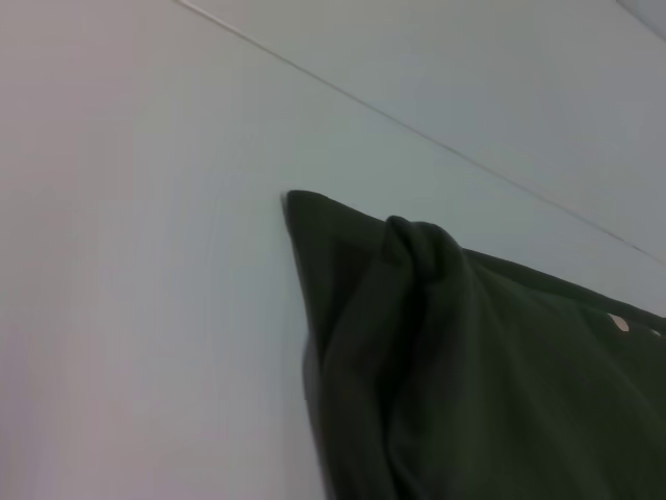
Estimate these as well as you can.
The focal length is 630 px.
Q1. How far is the surface at (579, 402) from the surface at (155, 124)?
(a) 225 millimetres
(b) 475 millimetres
A1. (a) 225 millimetres

Q2. what depth is the surface at (406, 141) at
(a) 353 millimetres
(b) 225 millimetres
A2. (a) 353 millimetres

Q3. How far would I have to move to get from the surface at (394, 26) to the surface at (171, 33) in a straight line?
(a) 77 millimetres
(b) 195 millimetres
(c) 122 millimetres
A3. (b) 195 millimetres

